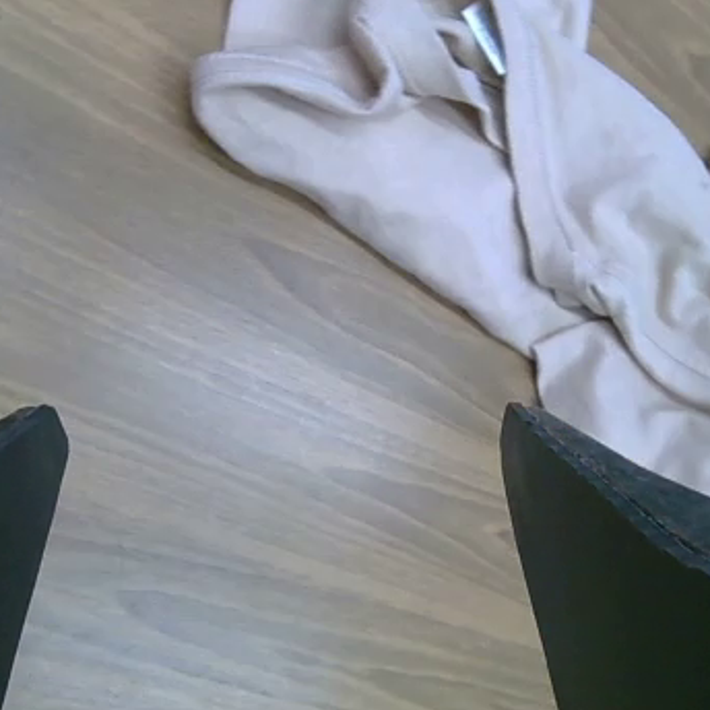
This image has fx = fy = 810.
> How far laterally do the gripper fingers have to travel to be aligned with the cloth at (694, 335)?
Right: 0.190 m
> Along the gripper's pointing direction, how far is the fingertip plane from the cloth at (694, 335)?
0.163 m
